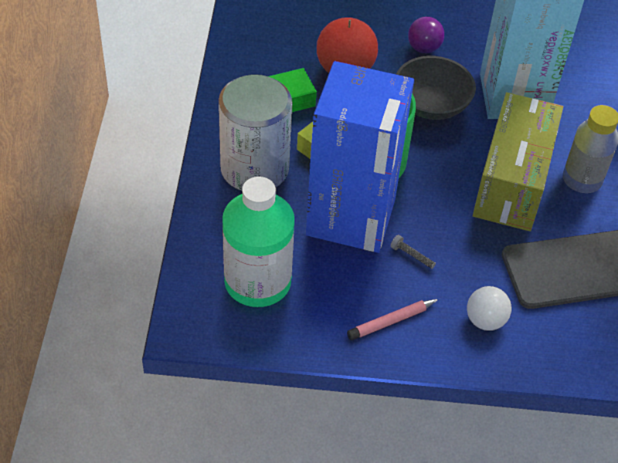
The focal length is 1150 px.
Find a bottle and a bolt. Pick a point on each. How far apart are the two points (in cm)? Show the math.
Bottle: at (592, 150), depth: about 119.8 cm
Bolt: at (411, 251), depth: about 117.6 cm
Offset in the image plane: about 21.7 cm
Depth offset = 119.8 - 117.6 = 2.2 cm
Distance = sqrt(offset in the image plane^2 + depth offset^2) = sqrt(21.7^2 + 2.2^2) = 21.8 cm
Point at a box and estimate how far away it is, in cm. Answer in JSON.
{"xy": [357, 155], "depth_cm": 108.1}
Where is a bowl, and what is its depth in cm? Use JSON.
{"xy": [439, 86], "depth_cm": 133.4}
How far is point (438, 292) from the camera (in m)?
1.159
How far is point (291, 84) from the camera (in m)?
1.297
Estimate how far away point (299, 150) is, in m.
1.268
